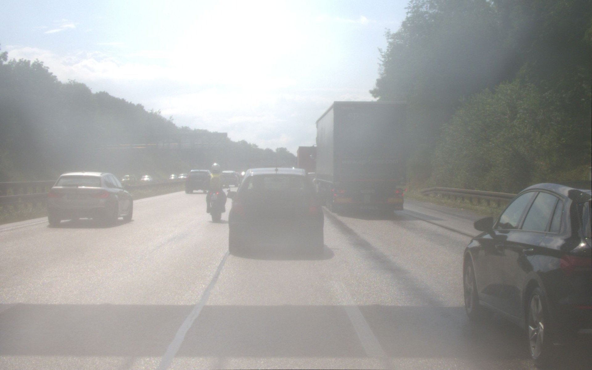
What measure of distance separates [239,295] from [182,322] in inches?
86.0

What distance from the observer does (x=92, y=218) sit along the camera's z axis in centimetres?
2815

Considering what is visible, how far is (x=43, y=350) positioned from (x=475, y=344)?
3.76m

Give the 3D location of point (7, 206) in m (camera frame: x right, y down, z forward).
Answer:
(-8.91, 0.77, 32.88)

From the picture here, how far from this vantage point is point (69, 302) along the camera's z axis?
12.1 metres

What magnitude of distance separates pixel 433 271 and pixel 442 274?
56cm

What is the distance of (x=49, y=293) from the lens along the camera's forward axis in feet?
42.6

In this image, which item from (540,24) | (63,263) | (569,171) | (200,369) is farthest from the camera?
(540,24)

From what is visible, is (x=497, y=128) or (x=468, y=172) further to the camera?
(x=468, y=172)

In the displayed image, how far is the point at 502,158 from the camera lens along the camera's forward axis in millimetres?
54689

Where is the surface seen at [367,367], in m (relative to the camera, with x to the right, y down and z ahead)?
(0.58, 1.46, 8.33)

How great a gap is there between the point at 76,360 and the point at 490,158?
164 feet

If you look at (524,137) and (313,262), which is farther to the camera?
(524,137)

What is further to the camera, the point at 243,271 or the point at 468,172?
the point at 468,172

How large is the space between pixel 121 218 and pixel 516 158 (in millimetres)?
27349

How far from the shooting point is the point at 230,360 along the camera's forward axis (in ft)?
28.1

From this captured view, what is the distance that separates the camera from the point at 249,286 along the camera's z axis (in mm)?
13879

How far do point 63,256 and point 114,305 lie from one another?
269 inches

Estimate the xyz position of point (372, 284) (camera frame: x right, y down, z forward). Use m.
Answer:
(1.06, 1.37, 14.21)

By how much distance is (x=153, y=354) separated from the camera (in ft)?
28.9

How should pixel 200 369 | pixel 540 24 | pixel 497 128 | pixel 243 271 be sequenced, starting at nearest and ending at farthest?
pixel 200 369 < pixel 243 271 < pixel 540 24 < pixel 497 128

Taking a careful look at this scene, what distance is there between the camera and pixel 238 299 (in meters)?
12.6

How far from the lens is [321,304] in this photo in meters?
12.2
